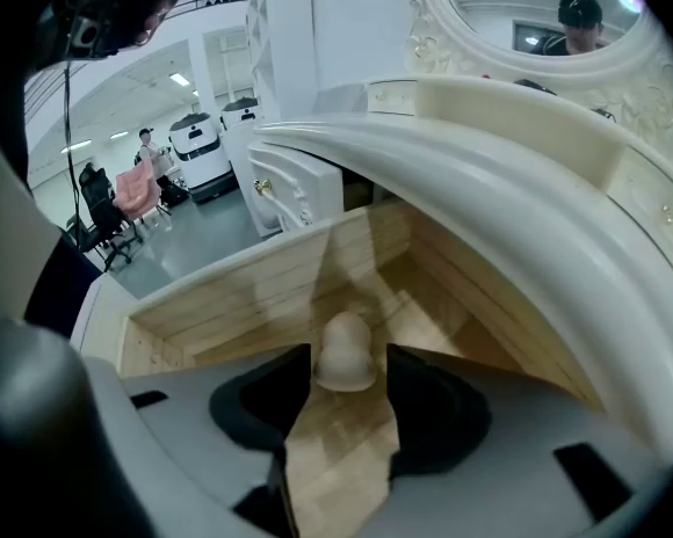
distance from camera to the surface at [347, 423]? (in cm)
10.8 cm
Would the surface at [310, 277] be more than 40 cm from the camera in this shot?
No
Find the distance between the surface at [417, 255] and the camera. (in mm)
185 mm
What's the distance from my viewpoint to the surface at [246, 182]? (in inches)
36.1 in
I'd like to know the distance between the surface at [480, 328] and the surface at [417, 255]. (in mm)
102 mm
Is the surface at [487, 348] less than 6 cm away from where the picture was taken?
No
